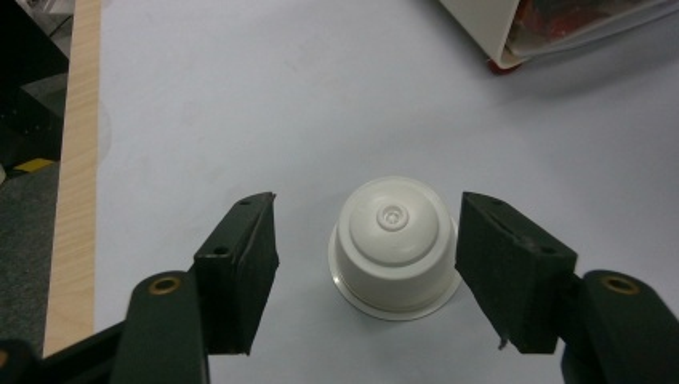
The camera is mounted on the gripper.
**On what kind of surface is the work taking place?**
The work is taking place on a table with a white covering and a light wood-toned edge.

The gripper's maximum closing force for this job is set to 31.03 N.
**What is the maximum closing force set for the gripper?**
31.03 N

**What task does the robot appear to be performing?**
Grasping or releasing a white object

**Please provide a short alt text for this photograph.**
A white, cup-shaped object with a flared rim sits between two black gripper fingers.

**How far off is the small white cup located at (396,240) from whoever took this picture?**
Around 0.108m.

